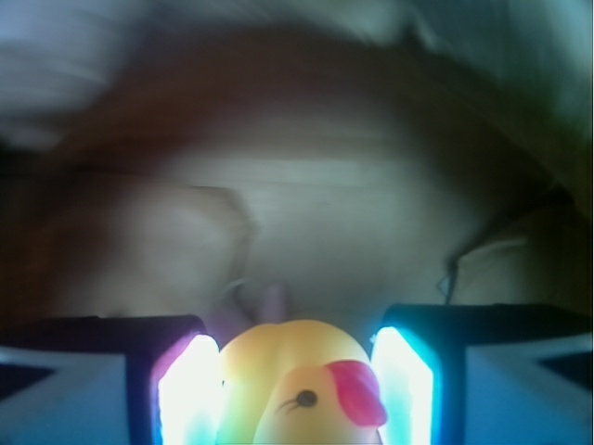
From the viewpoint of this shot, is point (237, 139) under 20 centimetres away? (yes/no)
Yes.
